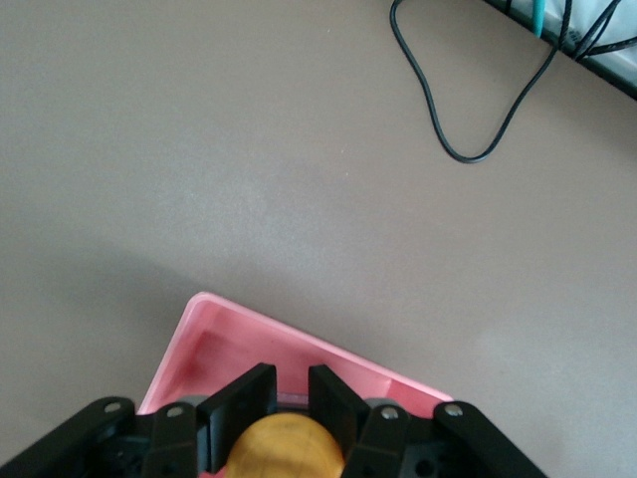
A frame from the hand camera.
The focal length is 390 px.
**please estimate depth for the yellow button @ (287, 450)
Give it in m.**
0.114

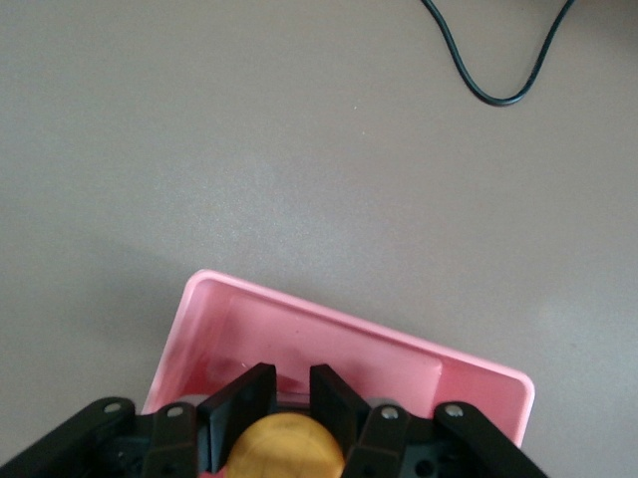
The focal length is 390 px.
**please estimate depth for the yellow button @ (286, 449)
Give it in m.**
0.117

